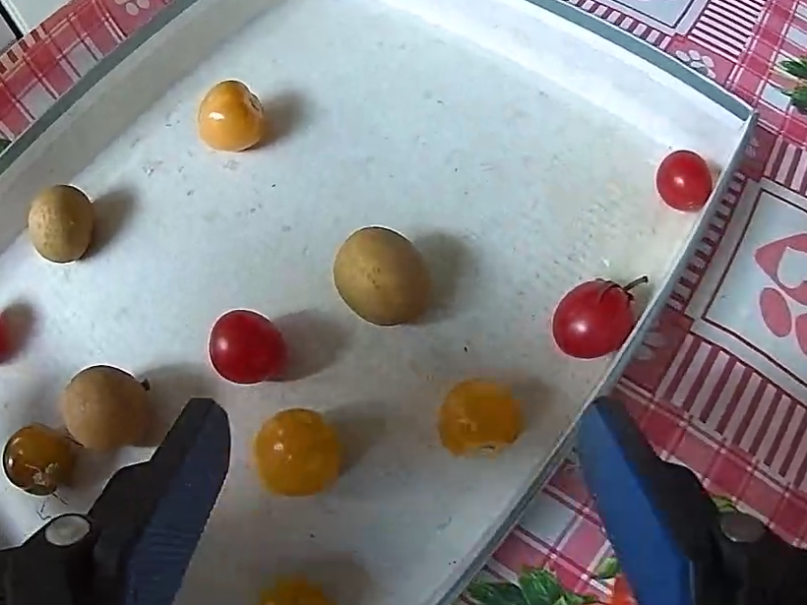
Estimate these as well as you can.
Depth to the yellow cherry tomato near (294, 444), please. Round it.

Depth: 6in.

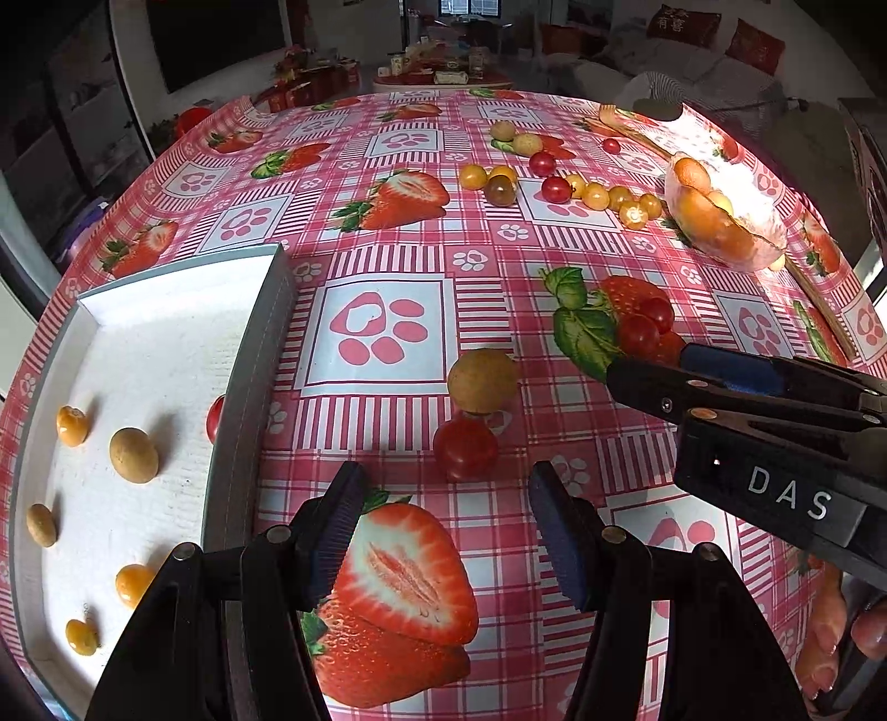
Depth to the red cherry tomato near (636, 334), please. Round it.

Depth: 6in.

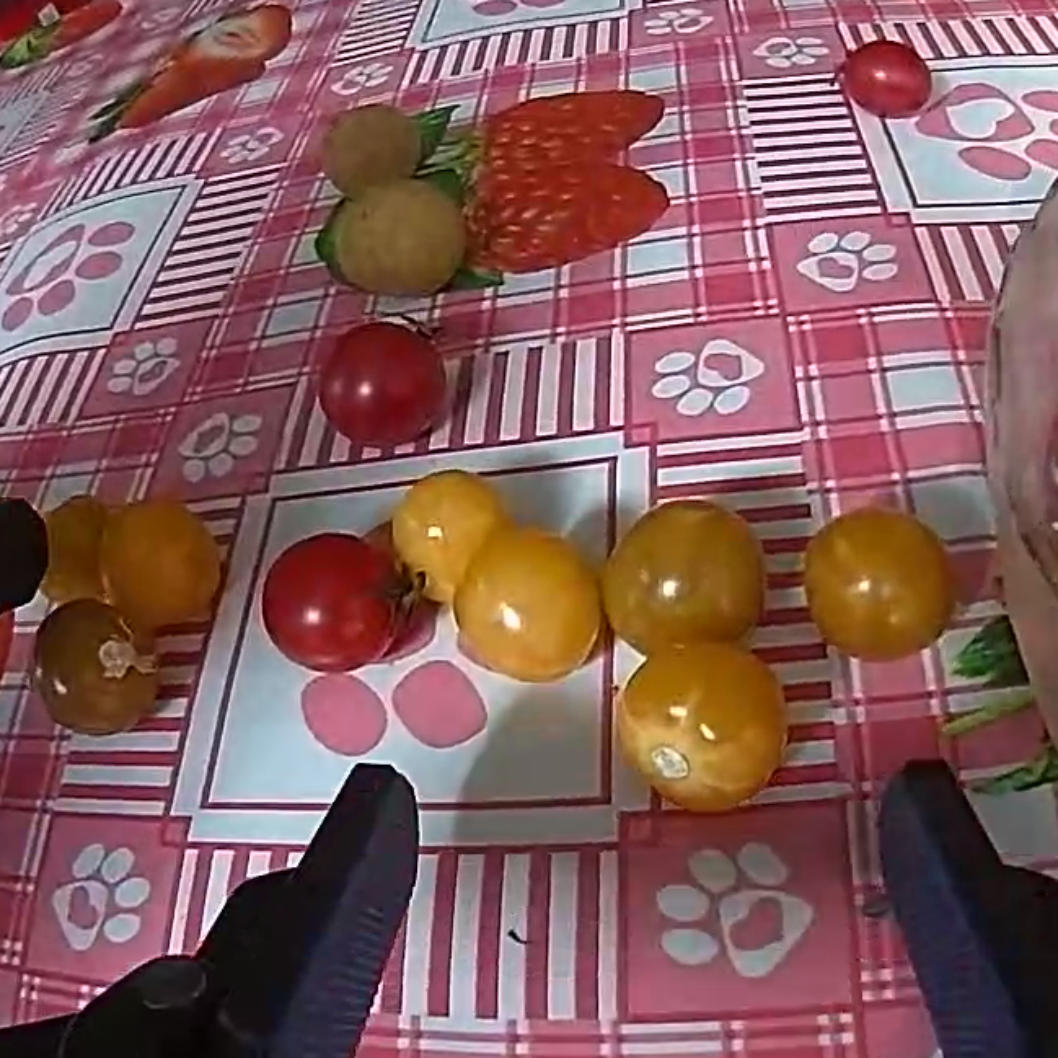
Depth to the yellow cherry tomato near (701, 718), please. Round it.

Depth: 5in.

